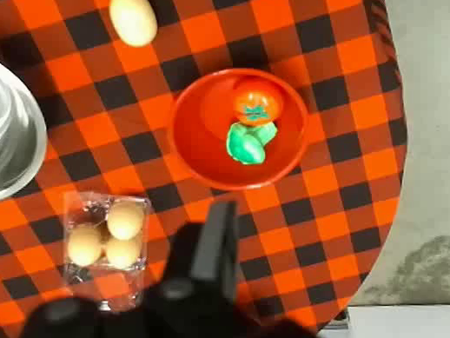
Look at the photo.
Question: Would it be wrong to call the tomato plush toy the smaller one compared with the red bowl located at (201,120)? Format: JSON
Answer: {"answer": "no"}

Question: Suppose the tomato plush toy is rotated so it points at the pale egg located at (85,237). Does it then point right or left in the camera's view? Format: JSON
Answer: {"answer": "left"}

Question: If x-coordinates increased from the right edge toward the left edge, would the tomato plush toy have a lower x-coordinate than the pale egg located at (85,237)? Format: JSON
Answer: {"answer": "yes"}

Question: A slot cut to match the width of the red bowl located at (201,120) is used for the tomato plush toy. Is the slot too narrow or too wide for it? Format: JSON
Answer: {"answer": "too wide"}

